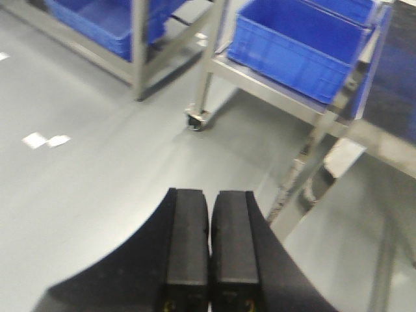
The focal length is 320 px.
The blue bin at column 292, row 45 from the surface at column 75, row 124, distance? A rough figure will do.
0.87 m
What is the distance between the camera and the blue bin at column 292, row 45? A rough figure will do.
0.97 m
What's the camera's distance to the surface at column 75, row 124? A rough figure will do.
1.30 m
